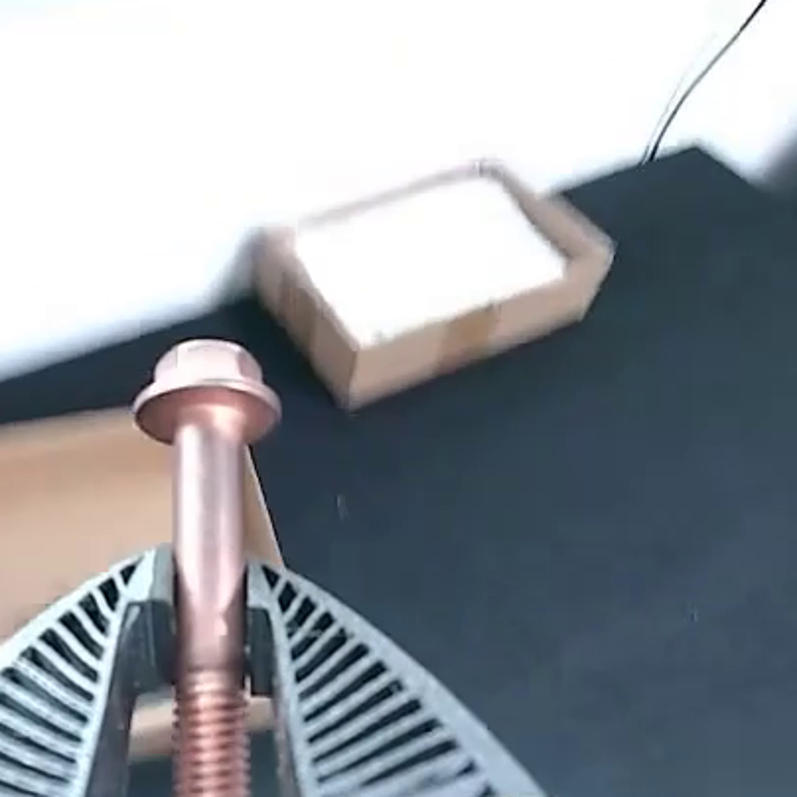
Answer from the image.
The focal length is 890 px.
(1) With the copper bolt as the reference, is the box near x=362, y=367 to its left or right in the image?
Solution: Right
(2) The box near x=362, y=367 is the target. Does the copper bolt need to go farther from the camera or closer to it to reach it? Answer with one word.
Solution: Farther
